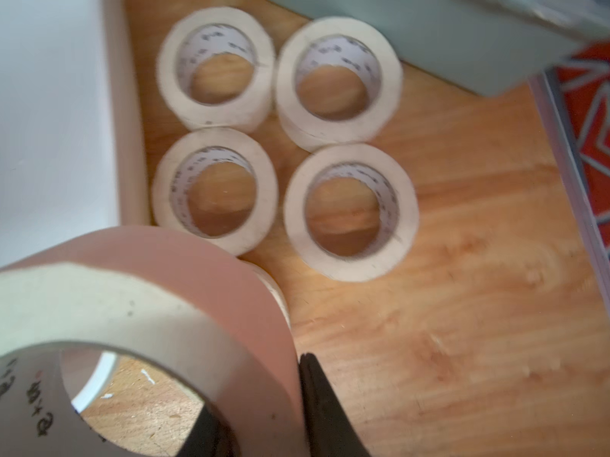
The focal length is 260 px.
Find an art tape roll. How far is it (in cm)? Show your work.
Position in the image: (215, 31)
Endpoints: (157, 66), (273, 71)
Size in the image = √((273 - 157)² + (71 - 66)²) = 116 px
True size ≈ 11.5 cm
Distance from the camera = focal length × true size / size in the image = 260 × 11.5 / 116 = 25.8 cm
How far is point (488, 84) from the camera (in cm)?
24.1
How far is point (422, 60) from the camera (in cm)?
25.2
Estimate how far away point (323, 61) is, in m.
0.273
